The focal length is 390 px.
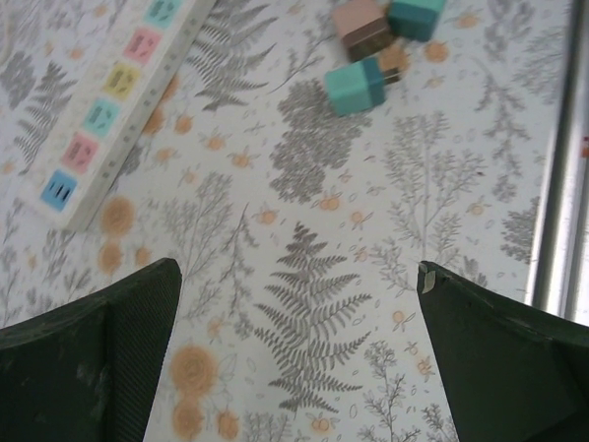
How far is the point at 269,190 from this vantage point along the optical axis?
1.177ft

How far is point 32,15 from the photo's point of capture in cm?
47.8

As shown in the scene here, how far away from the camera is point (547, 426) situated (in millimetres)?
71

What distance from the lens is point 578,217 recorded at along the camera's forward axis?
0.293m

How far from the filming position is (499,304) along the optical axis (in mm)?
97

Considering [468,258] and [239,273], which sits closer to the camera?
[468,258]

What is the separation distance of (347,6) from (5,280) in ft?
1.480

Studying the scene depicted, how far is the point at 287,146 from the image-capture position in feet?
1.188

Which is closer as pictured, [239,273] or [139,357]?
[139,357]

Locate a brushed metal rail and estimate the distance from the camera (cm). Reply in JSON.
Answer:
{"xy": [573, 130], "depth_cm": 30.5}

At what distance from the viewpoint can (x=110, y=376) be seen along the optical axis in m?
0.096

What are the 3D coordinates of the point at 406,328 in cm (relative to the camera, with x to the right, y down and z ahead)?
(9.0, 8.6, 30.9)

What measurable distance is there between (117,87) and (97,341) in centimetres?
36.4

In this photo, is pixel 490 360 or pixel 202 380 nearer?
pixel 490 360

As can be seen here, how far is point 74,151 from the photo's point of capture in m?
0.385

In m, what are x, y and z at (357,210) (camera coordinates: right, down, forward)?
(0.054, -0.009, 0.336)

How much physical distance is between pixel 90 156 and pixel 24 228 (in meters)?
0.128

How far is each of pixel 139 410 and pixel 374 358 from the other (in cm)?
23.4
